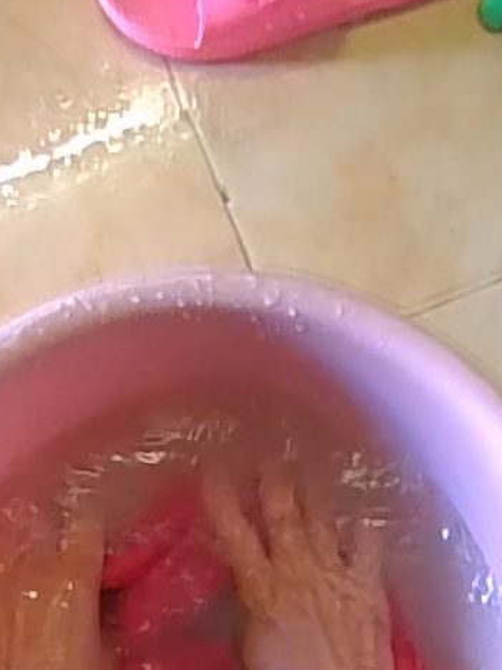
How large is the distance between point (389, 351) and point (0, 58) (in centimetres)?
31.0

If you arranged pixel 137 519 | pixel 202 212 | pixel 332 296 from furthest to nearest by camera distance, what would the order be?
pixel 202 212 → pixel 137 519 → pixel 332 296

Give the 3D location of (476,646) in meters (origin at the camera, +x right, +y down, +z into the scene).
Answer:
(0.116, 0.159, 0.422)

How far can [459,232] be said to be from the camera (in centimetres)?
53.9

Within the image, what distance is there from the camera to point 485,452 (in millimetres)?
389

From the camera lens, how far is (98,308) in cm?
36.8

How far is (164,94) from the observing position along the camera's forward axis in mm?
541

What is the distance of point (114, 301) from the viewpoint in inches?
14.52

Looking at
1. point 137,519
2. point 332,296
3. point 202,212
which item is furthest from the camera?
point 202,212

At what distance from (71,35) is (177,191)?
0.112m

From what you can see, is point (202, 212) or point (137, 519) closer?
point (137, 519)

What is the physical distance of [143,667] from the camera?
41.6 centimetres

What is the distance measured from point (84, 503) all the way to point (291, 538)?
112 mm

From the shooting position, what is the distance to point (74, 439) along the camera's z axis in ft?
1.452

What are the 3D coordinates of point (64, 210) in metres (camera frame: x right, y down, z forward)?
(-0.113, -0.073, 0.524)

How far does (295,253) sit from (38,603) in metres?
0.256

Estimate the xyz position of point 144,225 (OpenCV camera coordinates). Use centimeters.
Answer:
(-6.5, -6.4, 52.9)

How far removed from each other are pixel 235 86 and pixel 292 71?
36 millimetres

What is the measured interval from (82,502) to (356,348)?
0.547ft

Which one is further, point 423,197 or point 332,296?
point 423,197

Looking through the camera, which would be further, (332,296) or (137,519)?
(137,519)

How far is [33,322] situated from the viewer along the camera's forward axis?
363 mm

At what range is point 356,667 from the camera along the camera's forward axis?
1.311ft
